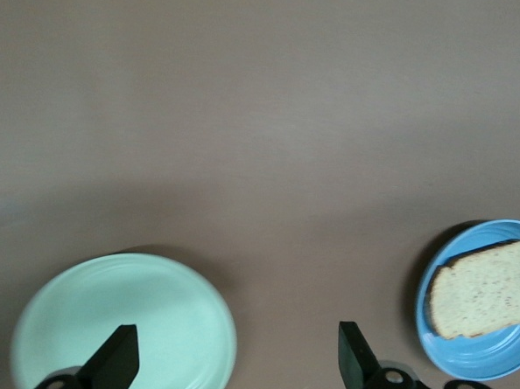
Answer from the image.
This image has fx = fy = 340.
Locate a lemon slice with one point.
lemon slice not visible

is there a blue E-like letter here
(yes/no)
no

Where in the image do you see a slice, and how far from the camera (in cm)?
[482, 291], 40 cm

